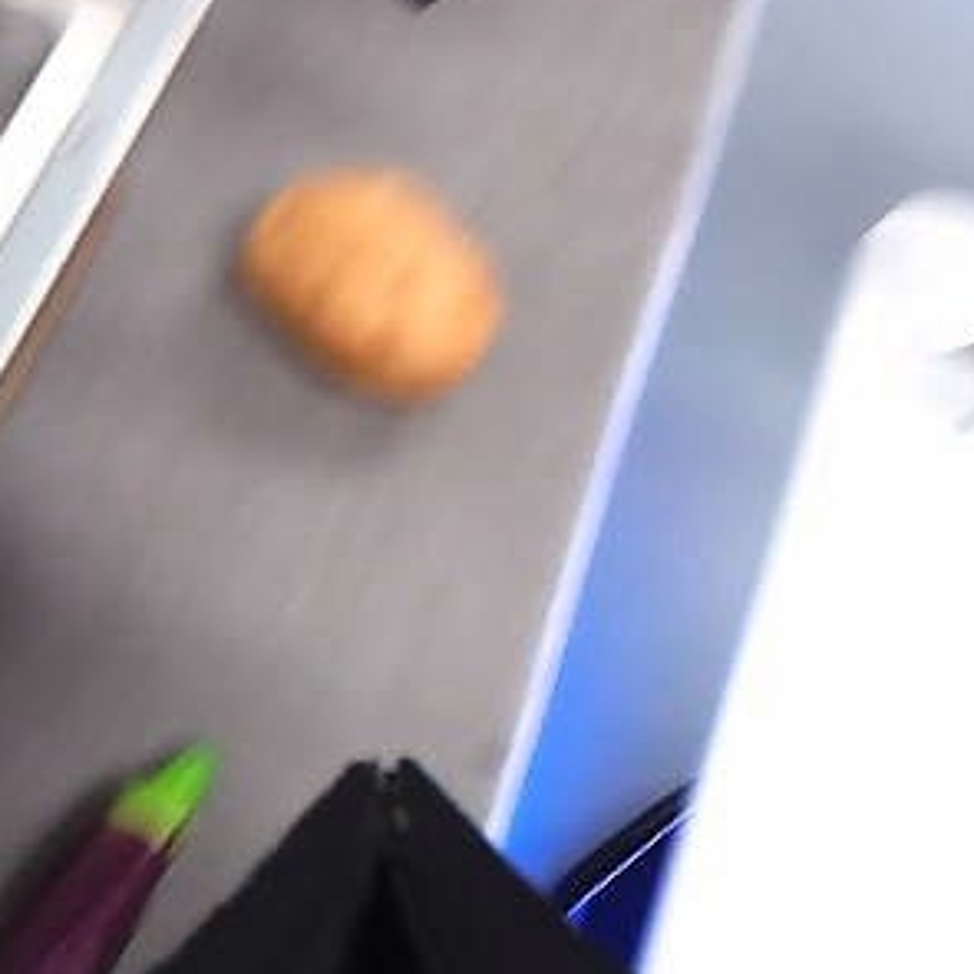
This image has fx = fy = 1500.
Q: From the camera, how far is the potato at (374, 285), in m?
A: roughly 0.485 m
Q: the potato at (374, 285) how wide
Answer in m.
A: roughly 0.091 m
